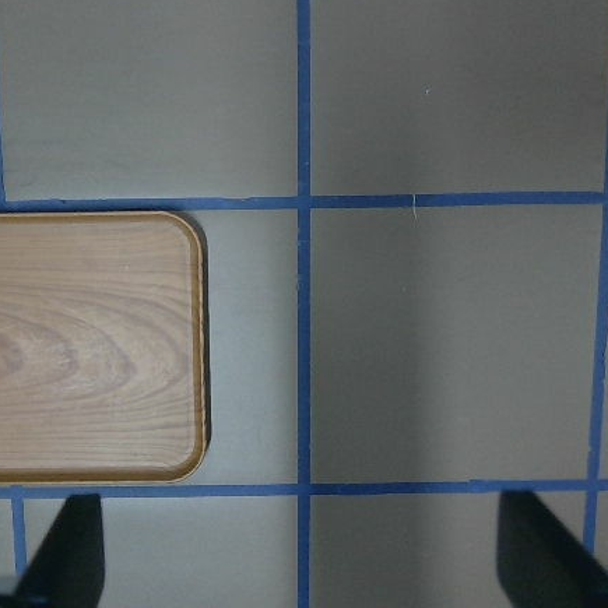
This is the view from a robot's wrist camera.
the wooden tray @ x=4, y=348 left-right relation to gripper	Left.
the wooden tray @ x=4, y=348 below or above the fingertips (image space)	Above.
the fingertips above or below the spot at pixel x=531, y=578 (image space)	Above.
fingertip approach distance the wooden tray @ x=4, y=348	37 cm.
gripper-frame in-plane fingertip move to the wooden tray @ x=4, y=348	Left: 21 cm; down: 4 cm.
